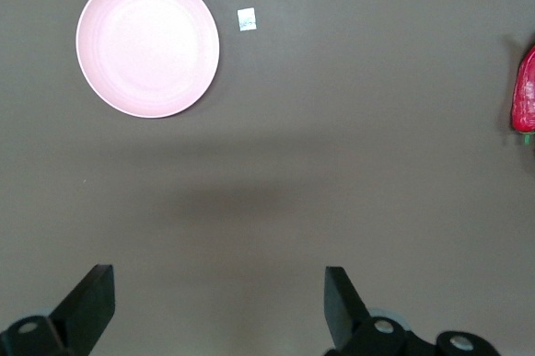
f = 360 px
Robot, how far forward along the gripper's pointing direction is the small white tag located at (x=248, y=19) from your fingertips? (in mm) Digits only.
374
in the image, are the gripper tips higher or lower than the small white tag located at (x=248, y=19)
lower
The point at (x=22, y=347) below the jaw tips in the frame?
yes
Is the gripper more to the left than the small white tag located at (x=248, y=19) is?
yes
